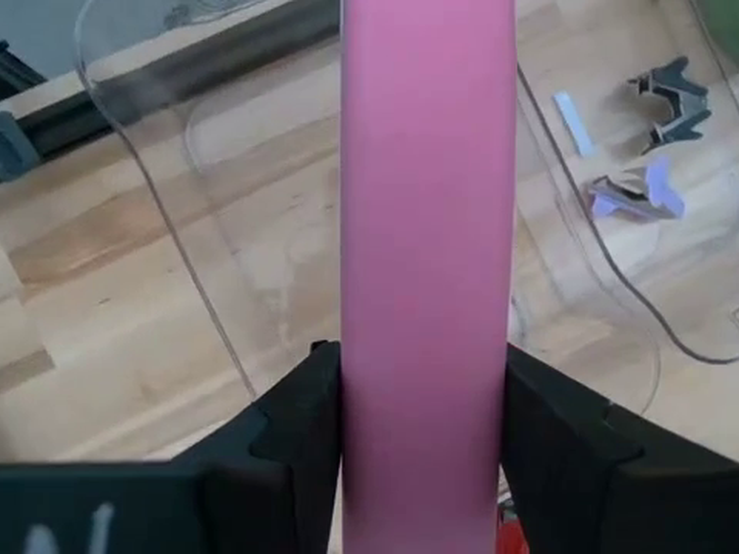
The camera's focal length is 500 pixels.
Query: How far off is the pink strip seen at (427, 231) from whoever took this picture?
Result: 8.3 cm
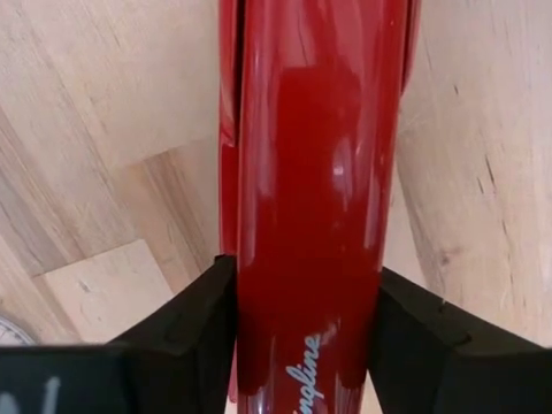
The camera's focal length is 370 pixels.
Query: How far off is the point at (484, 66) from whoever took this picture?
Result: 12.1 cm
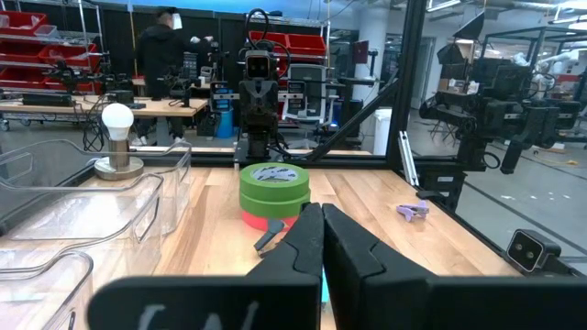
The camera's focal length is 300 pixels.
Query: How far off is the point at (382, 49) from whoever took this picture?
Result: 378.9 cm
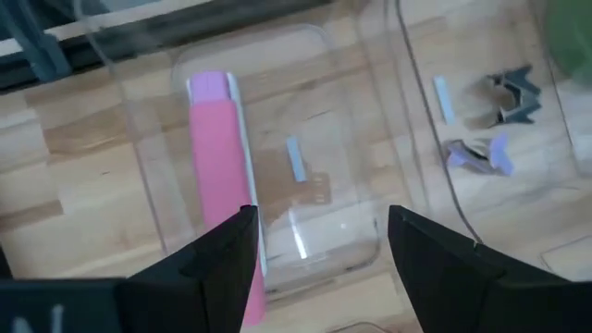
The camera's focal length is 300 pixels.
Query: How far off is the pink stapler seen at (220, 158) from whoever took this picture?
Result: 19.6 cm
